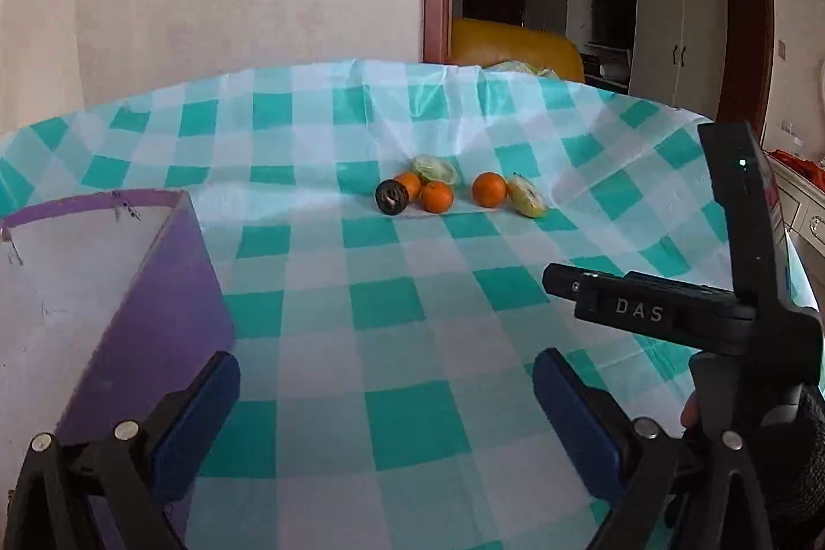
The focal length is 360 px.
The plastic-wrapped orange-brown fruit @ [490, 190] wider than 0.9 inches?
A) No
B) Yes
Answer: B
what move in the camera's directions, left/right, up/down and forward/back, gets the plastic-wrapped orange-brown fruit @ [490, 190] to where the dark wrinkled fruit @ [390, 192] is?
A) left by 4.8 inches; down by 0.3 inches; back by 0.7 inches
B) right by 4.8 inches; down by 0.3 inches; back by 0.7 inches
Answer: A
